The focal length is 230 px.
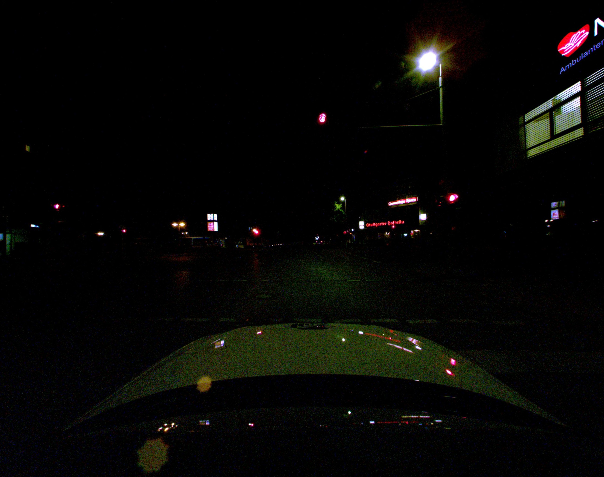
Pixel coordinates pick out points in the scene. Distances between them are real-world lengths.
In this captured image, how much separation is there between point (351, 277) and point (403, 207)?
33.6 meters

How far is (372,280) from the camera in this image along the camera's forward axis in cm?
834

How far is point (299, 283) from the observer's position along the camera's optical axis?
7654 mm

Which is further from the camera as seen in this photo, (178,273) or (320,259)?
(320,259)

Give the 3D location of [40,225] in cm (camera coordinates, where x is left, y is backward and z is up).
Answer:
(2916, -2484, 125)

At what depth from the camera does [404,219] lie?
34801mm

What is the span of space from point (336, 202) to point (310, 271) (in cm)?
2890

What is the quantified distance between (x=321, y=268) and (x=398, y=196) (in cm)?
2873

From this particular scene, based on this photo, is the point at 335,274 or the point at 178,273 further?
the point at 178,273

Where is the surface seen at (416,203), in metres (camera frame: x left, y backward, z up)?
(-16.18, -33.26, 4.92)

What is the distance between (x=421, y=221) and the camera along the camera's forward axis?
108 ft

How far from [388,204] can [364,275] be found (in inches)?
1177

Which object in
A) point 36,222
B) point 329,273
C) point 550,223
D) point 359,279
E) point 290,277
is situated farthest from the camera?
point 36,222

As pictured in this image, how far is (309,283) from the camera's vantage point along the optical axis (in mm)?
7812

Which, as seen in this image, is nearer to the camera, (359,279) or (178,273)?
(359,279)

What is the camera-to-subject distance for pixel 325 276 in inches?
356

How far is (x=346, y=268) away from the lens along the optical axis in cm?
1157

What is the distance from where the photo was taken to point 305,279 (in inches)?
332

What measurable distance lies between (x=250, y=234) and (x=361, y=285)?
3800 centimetres

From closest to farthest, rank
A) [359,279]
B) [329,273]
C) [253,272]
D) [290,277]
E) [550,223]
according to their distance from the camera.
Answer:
[359,279] < [290,277] < [329,273] < [253,272] < [550,223]

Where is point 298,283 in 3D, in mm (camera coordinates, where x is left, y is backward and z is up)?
(272, -7632, -1557)

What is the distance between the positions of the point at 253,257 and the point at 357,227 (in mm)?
33586

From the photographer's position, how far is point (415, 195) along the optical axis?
1315 inches
